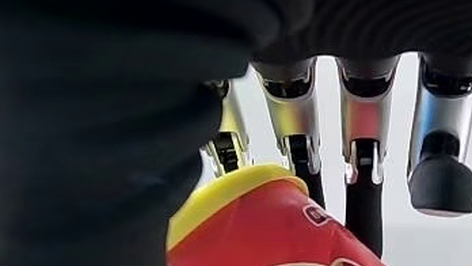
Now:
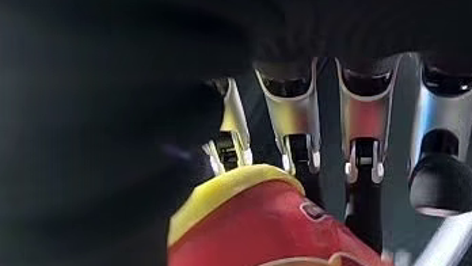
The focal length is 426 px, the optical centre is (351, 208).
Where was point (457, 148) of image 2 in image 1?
on the gripper
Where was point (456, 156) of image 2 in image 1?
on the gripper
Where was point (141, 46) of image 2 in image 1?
on the gripper
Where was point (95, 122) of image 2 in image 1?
on the gripper
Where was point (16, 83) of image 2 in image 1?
on the gripper
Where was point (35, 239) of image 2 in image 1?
on the gripper
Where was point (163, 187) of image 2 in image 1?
on the gripper
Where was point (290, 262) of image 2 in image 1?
moved
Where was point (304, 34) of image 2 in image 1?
on the gripper
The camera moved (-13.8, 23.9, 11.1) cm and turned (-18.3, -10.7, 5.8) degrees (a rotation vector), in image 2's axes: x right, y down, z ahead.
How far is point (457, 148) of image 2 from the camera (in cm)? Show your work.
In image 1: it moves with the camera, so can't triangulate
Depth ≈ 13.2 cm
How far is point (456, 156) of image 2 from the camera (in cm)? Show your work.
In image 1: it moves with the camera, so can't triangulate
Depth ≈ 13.2 cm
